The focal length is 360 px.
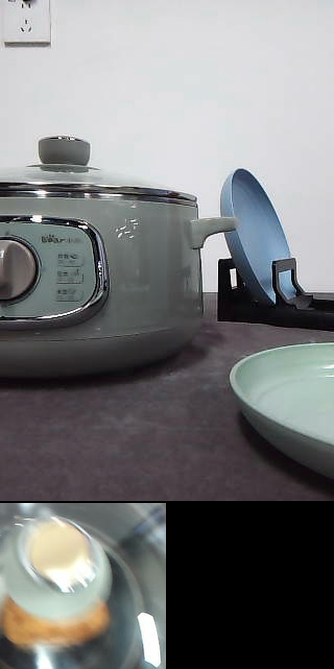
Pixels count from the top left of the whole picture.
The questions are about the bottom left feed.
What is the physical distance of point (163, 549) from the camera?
0.317 metres

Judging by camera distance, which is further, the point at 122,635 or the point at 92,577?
the point at 122,635

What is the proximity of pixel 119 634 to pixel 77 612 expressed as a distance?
0.144 meters

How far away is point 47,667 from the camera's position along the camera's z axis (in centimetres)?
35.2

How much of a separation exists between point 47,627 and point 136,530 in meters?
0.120

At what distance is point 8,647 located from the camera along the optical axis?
0.350 metres

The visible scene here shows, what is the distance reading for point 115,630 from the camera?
374 mm

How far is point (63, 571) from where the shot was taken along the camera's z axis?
0.219 meters

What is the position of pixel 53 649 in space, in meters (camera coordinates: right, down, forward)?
(-0.029, 0.062, 0.358)

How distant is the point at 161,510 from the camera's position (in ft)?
1.025

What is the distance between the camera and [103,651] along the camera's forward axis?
366 mm

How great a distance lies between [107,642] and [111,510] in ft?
0.434

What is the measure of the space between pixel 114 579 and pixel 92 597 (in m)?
0.150

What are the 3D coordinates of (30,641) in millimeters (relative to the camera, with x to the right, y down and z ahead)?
(-45, 49, 319)

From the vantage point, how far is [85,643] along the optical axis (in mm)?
367

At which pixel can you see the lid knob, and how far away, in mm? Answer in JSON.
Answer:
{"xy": [60, 564], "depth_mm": 220}

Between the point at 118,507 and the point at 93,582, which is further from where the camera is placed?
the point at 118,507
